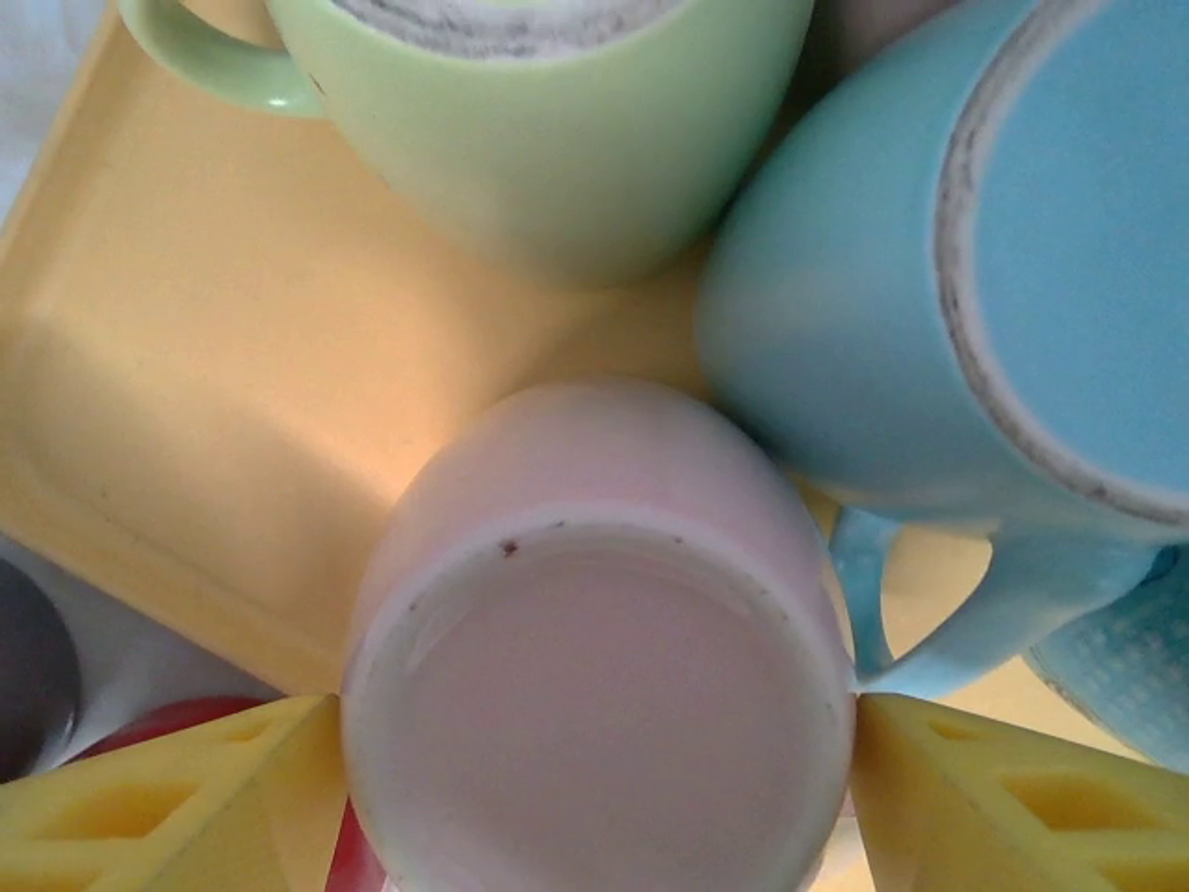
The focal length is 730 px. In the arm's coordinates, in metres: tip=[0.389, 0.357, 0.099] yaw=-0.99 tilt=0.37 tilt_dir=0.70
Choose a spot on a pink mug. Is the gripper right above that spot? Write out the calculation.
Pink mug: at (595, 688)
Spot straight below the gripper: (599, 729)
Gap right in the picture ≈ 0.000 m
Gap up in the picture ≈ 0.012 m
Picture right, in the arm's axes = (cos(yaw), sin(yaw)) = (cos(-0.99), sin(-0.99)) = (0.549, -0.836)
Picture up, in the arm's axes = (-sin(yaw), cos(yaw)) = (0.836, 0.549)
Move = gap right × picture right + gap up × picture up = 0.000 × (0.549, -0.836) + 0.012 × (0.836, 0.549) = (0.010, 0.007) m
Goal = tip + move = (0.389, 0.357) + (0.010, 0.007) = (0.399, 0.364) m
Length of the move = √(0.010² + 0.007²) = 0.012 m
Lined up (within 0.02 m)? 0.012 < 0.02, so yes
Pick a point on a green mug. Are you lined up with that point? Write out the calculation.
Green mug: at (558, 149)
Spot straight below the gripper: (599, 729)
Gap right in the picture ≈ -0.005 m
Gap up in the picture ≈ 0.071 m
Picture right, in the arm's axes = (cos(yaw), sin(yaw)) = (cos(-0.99), sin(-0.99)) = (0.549, -0.836)
Picture up, in the arm's axes = (-sin(yaw), cos(yaw)) = (0.836, 0.549)
Move = gap right × picture right + gap up × picture up = -0.005 × (0.549, -0.836) + 0.071 × (0.836, 0.549) = (0.057, 0.043) m
Goal = tip + move = (0.389, 0.357) + (0.057, 0.043) = (0.446, 0.400) m
Length of the move = √(0.057² + 0.043²) = 0.071 m
Lined up (within 0.02 m)? 0.071 ≥ 0.02, so no
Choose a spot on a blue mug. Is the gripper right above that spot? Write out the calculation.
Blue mug: at (874, 316)
Spot straight below the gripper: (599, 729)
Gap right in the picture ≈ 0.030 m
Gap up in the picture ≈ 0.051 m
Picture right, in the arm's axes = (cos(yaw), sin(yaw)) = (cos(-0.99), sin(-0.99)) = (0.549, -0.836)
Picture up, in the arm's axes = (-sin(yaw), cos(yaw)) = (0.836, 0.549)
Move = gap right × picture right + gap up × picture up = 0.030 × (0.549, -0.836) + 0.051 × (0.836, 0.549) = (0.059, 0.003) m
Goal = tip + move = (0.389, 0.357) + (0.059, 0.003) = (0.448, 0.360) m
Length of the move = √(0.059² + 0.003²) = 0.059 m
Lined up (within 0.02 m)? 0.059 ≥ 0.02, so no
